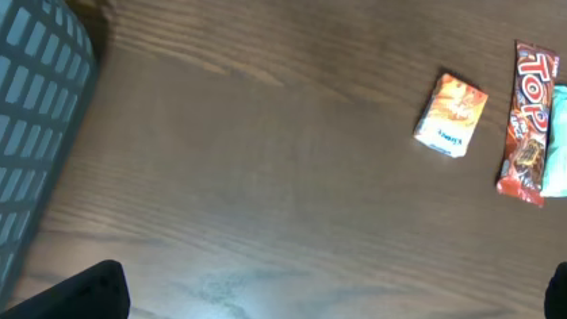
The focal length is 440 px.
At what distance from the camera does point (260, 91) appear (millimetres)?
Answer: About 473 millimetres from the camera.
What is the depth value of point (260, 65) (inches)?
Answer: Looks like 18.7 inches.
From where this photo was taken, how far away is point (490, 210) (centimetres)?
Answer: It's about 45.6 centimetres away.
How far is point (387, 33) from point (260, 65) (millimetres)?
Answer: It comes to 146 millimetres.
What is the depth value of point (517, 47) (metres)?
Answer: Roughly 0.469 metres from the viewpoint.
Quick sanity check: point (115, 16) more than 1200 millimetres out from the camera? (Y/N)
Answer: N
